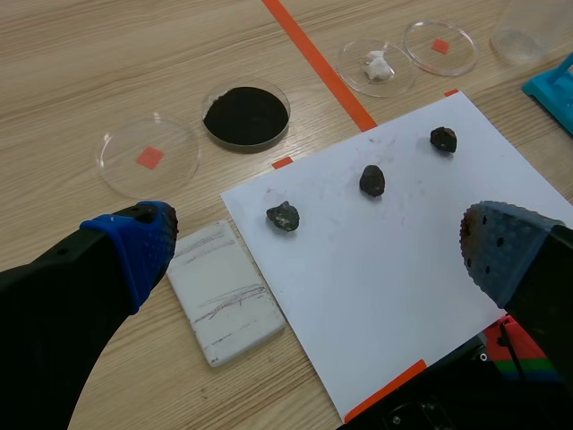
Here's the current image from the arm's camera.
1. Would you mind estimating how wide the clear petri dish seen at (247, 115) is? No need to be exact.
The true width of the clear petri dish seen at (247, 115) is 4 inches.
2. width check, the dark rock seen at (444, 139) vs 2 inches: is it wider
no
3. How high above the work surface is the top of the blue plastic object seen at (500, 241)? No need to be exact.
The top of the blue plastic object seen at (500, 241) is 8 inches above the work surface.
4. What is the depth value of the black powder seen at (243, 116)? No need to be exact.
The z-distance from the camera to the black powder seen at (243, 116) is 14 inches.
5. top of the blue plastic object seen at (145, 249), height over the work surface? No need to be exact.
Measured up from the work surface, the highest point of the blue plastic object seen at (145, 249) is at 8 inches.
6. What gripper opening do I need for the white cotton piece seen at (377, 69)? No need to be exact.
To fit around the white cotton piece seen at (377, 69), the fingers should spread 1 inch.
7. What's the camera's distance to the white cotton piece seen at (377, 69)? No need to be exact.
The depth of the white cotton piece seen at (377, 69) is 15 inches.
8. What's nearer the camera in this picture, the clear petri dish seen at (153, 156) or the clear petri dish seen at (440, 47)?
In this photo, of the clear petri dish seen at (153, 156) and the clear petri dish seen at (440, 47), the one closer to the camera is the clear petri dish seen at (153, 156).
